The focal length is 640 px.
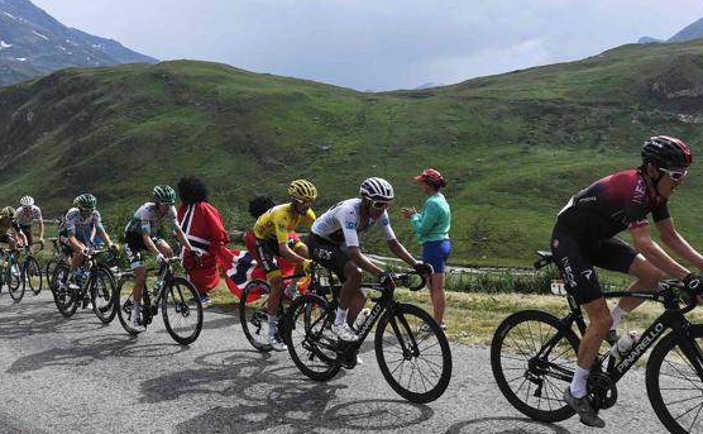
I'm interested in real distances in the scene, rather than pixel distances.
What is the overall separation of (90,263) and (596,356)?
1049 centimetres

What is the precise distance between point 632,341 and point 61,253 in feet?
42.7

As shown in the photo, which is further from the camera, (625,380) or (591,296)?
(625,380)

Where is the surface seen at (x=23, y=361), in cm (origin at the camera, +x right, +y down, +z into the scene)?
(-506, 223, 1001)

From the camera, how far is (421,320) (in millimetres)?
7173

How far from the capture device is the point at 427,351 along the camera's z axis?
728 centimetres

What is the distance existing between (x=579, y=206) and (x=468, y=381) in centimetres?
285

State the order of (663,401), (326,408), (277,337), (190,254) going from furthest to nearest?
(190,254), (277,337), (326,408), (663,401)

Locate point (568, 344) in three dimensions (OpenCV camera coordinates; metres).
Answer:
(2.22, 1.31, 6.51)

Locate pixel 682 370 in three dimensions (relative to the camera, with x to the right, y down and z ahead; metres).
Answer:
(3.11, 1.44, 5.95)

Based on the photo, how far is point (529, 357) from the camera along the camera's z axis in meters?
6.98

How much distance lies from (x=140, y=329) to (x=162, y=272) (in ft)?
3.65

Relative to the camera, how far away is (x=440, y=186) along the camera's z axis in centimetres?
1086

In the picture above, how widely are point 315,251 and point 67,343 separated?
206 inches

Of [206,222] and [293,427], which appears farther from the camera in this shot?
[206,222]

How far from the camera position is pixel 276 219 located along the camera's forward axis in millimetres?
9255

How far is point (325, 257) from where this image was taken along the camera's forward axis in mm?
8487

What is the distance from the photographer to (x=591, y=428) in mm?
6361

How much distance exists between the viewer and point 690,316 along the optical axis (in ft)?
43.9

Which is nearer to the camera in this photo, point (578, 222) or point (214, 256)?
point (578, 222)

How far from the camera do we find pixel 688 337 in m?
5.58

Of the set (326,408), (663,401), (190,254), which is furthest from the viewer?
(190,254)

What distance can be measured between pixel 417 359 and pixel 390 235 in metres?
1.74
